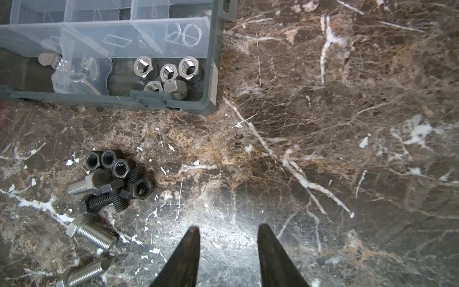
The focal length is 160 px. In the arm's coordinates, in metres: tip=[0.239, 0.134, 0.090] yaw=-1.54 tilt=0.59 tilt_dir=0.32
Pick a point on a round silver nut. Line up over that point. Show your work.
Round silver nut: at (153, 86)
Where the gripper would land: (242, 199)
Gap right in the image: about -0.100 m
Gap up in the image: about 0.120 m
Image right, in the arm's axes = (cos(yaw), sin(yaw)) = (cos(-1.54), sin(-1.54)) = (0.031, -1.000)
Image up, in the arm's axes = (-sin(yaw), cos(yaw)) = (1.000, 0.031)
Move = gap right * image right + gap up * image up = -0.100 * (0.031, -1.000) + 0.120 * (1.000, 0.031) = (0.117, 0.104) m
Goal = tip + move = (0.239, 0.134) + (0.117, 0.104) = (0.356, 0.238) m
Length of the move = sqrt(0.117^2 + 0.104^2) = 0.157 m
Lined up before the move (within 0.02 m)? 0.157 >= 0.02, so no
